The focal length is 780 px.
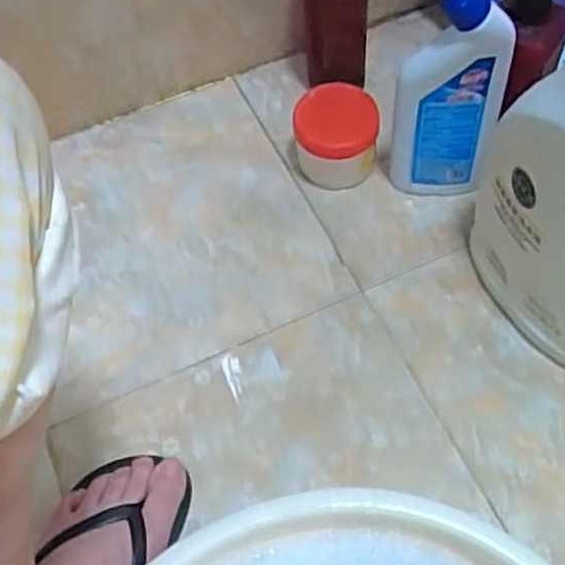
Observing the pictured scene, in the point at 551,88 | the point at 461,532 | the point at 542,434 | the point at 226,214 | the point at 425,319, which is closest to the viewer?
the point at 461,532

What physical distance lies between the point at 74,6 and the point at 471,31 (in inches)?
13.96

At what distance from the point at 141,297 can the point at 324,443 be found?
0.216 meters

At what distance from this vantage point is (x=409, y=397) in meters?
0.653

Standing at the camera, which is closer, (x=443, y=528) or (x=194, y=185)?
(x=443, y=528)

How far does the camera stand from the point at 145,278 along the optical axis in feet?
2.389

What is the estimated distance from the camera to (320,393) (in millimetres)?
659

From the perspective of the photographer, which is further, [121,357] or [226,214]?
[226,214]

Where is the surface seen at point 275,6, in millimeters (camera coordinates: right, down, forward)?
(-7, -284, 803)

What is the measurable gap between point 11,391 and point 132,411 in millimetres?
343

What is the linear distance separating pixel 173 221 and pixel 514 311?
0.331m

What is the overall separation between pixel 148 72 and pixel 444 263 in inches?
14.29

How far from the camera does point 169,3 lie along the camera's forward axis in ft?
2.504

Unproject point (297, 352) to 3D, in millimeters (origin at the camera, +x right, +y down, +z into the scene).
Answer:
(13, 61, 679)

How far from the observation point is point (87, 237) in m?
0.758

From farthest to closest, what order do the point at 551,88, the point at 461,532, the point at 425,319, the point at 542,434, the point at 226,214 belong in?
the point at 226,214, the point at 425,319, the point at 542,434, the point at 551,88, the point at 461,532

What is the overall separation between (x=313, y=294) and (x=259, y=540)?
27.8 centimetres

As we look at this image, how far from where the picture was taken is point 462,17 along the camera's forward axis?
1.891ft

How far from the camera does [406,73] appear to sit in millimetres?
631

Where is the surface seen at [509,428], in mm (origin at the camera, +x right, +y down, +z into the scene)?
(183, 118, 626)

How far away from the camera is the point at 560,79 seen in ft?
1.697

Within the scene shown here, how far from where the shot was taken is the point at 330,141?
70.7cm

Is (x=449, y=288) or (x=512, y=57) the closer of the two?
(x=512, y=57)
